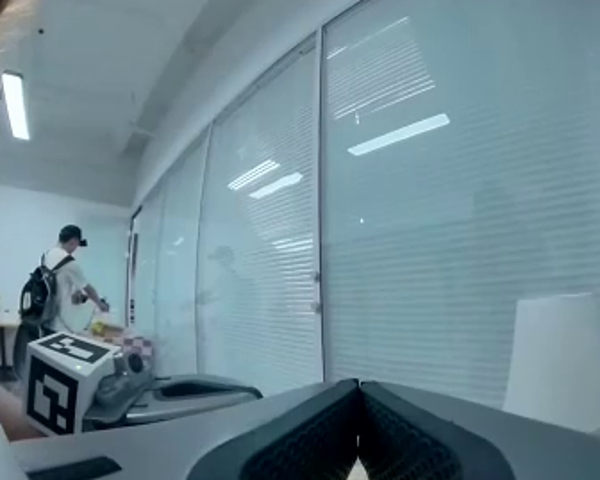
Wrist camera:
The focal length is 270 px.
The surface at (341, 156) is how far from the camera?
=> 91.7 cm.
How far does the surface at (229, 318) lie from the point of view of this shot?
=> 133.6 cm.
In the actual world, the surface at (413, 127) is how far from the surface at (341, 156)?
=> 27.4 cm.
Depth-wise, the surface at (299, 377) or the surface at (413, 127): which comes first?
=> The surface at (413, 127).
How long would a straight line from the surface at (125, 84) to the surface at (299, 377) be?
=> 349.8 cm.
